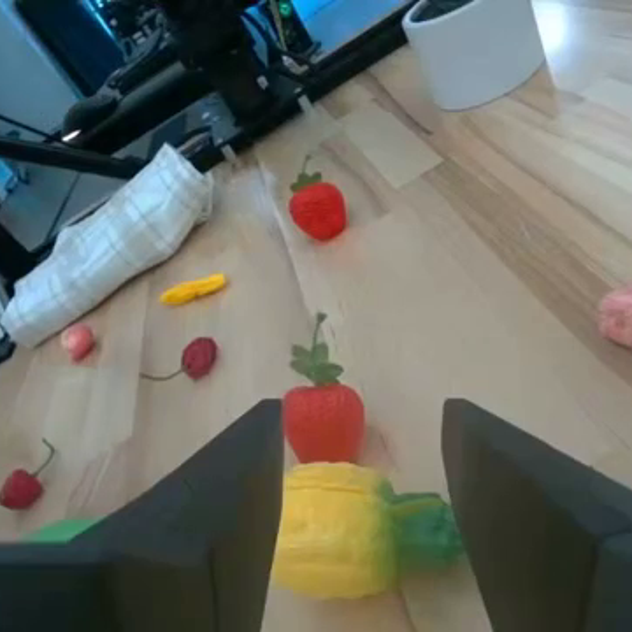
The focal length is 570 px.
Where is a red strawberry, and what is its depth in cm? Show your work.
Pixel: (318, 213)
Edges: (295, 221), (332, 186)
Size in the image = √((332 − 295)² + (221 − 186)²) = 51 px
Actual size ≈ 3.8 cm
Depth = focal length × actual size / size in the image = 570 × 3.8 / 51 = 42.5 cm
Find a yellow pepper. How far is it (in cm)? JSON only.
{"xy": [186, 290], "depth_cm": 46.5}
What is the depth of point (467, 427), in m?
0.09
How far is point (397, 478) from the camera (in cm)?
24.7
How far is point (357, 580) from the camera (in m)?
0.19
